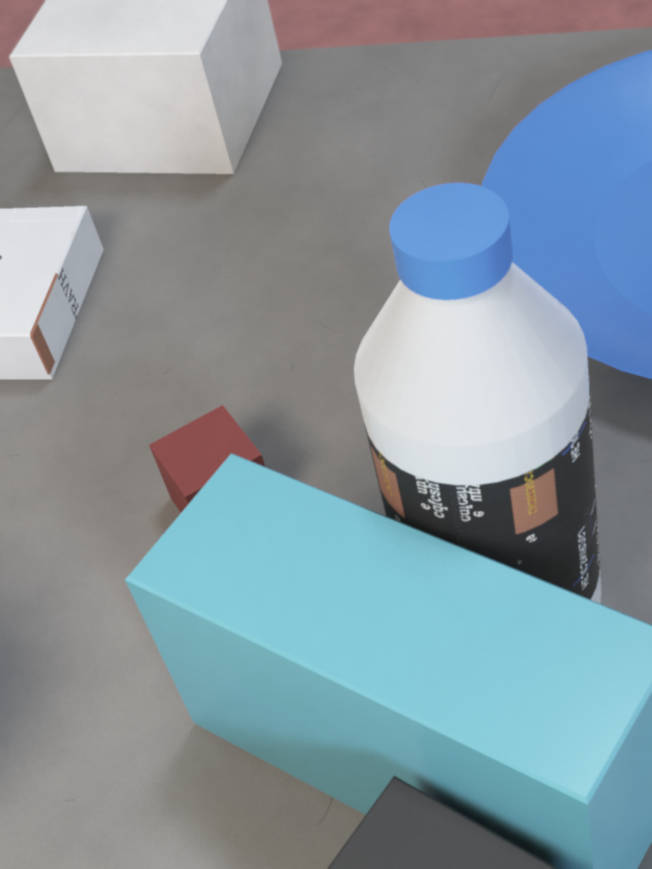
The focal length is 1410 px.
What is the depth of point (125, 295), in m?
0.608
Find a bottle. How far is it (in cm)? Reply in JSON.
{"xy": [480, 395], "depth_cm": 36.4}
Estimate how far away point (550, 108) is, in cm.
60.5
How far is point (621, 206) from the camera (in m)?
0.583
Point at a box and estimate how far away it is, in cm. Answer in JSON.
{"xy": [148, 82], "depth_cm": 62.2}
